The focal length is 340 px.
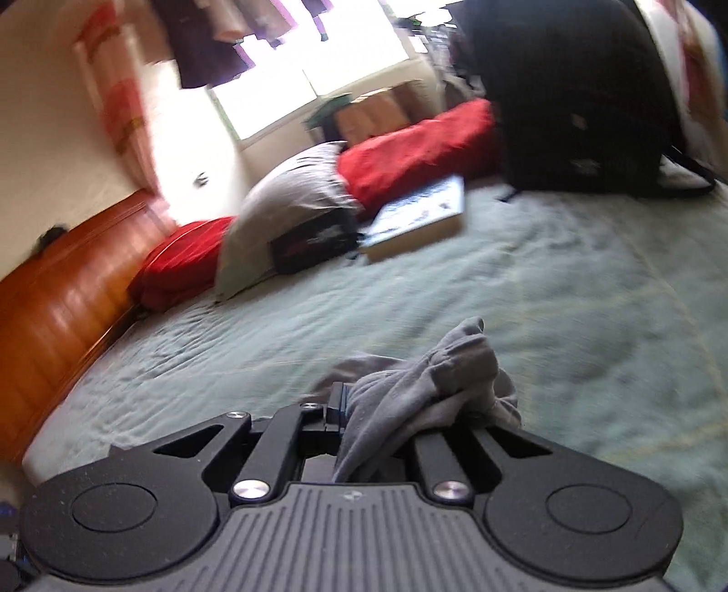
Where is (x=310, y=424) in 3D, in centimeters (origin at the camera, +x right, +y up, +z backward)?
(-1.2, -3.1, -9.1)

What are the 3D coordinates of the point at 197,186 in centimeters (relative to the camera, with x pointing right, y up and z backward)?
(-109.5, 88.5, -207.6)

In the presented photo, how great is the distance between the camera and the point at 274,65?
2.092m

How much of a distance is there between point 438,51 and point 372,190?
3.881ft

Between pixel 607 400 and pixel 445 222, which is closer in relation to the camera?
pixel 607 400

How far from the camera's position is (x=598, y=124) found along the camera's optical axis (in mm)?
355

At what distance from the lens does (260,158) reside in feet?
8.396

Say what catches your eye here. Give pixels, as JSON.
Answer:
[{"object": "wooden headboard", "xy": [59, 300]}]

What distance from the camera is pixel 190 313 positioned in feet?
2.937

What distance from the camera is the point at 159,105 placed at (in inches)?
70.20

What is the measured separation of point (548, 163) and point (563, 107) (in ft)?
0.352

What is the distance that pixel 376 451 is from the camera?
0.079 metres

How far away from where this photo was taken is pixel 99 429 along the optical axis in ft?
1.696

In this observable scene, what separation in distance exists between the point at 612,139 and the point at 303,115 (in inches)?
96.00

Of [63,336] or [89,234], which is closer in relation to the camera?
[63,336]

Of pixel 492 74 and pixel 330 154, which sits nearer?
pixel 492 74

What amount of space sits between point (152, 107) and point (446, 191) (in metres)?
2.127

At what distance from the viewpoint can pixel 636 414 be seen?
15.3cm
